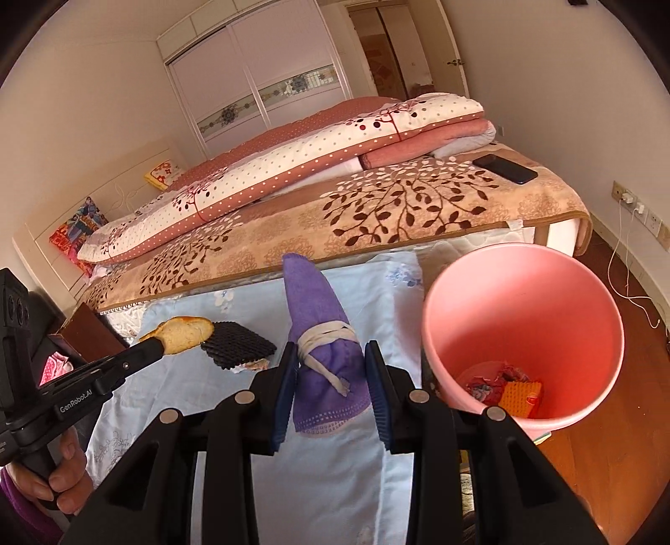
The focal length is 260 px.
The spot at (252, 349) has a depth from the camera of 0.275 m.
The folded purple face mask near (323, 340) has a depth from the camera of 0.118 m.
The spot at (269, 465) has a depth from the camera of 0.193 m.
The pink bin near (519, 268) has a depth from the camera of 0.259 m.
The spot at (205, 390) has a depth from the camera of 0.283 m.
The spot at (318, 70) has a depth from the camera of 1.805 m.
